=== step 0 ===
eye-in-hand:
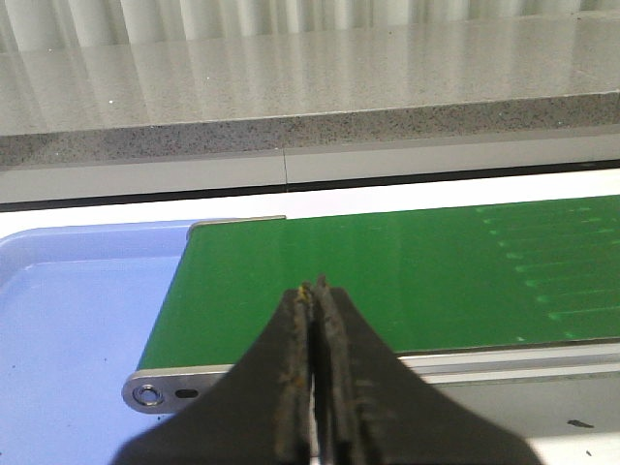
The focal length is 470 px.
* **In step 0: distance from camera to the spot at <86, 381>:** 32.8 cm
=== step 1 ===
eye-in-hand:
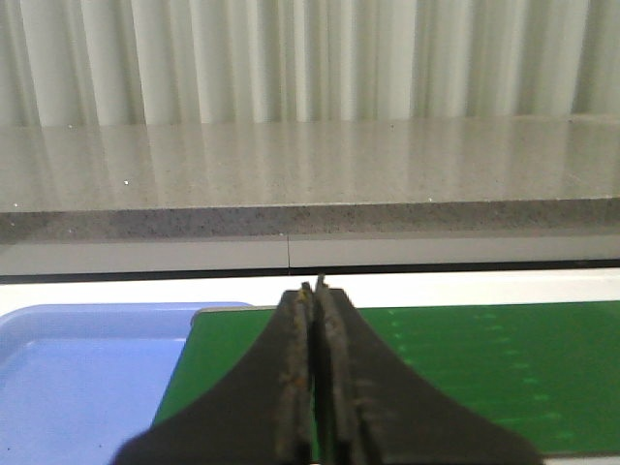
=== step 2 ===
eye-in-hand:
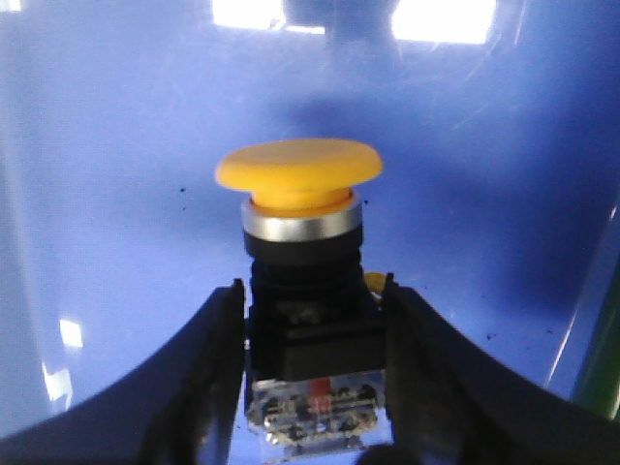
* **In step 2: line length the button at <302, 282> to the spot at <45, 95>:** 12.5 cm
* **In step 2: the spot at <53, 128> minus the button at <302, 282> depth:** 6.5 cm
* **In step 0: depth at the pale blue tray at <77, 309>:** 39.5 cm
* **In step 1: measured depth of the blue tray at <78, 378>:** 41.1 cm
